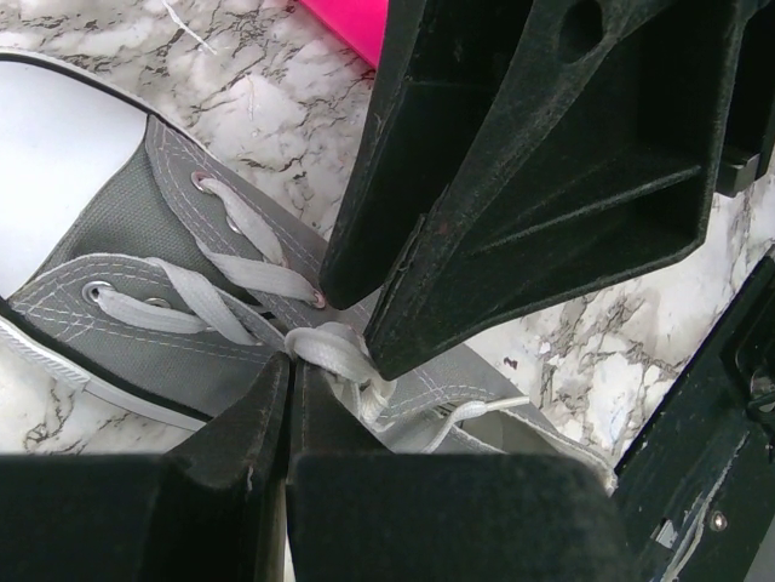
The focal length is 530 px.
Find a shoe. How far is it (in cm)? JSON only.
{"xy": [118, 255], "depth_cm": 14.6}
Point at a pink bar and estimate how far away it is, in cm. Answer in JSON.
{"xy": [360, 33], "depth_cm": 23.5}
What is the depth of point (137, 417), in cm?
18.8
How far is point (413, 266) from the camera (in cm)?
11.5
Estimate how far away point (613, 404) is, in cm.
29.8
